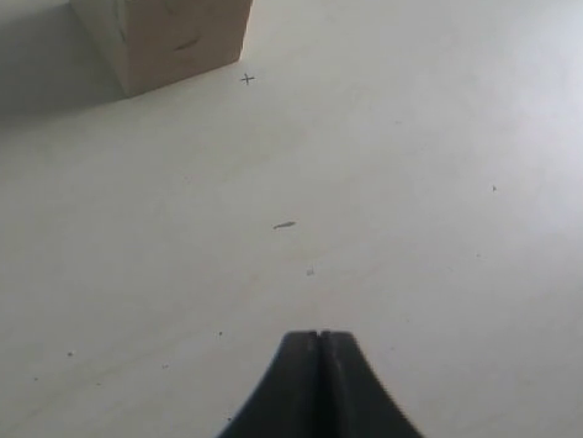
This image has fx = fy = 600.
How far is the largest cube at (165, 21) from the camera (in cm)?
36.3
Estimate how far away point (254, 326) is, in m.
0.32
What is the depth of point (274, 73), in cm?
40.1
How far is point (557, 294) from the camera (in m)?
0.38
